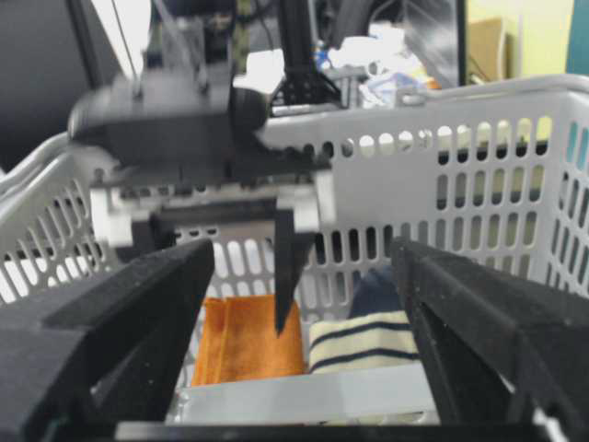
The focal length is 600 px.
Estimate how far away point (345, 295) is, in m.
0.470
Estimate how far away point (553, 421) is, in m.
0.078
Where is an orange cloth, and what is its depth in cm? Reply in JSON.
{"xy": [240, 349], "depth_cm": 37.8}
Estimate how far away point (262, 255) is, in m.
0.462
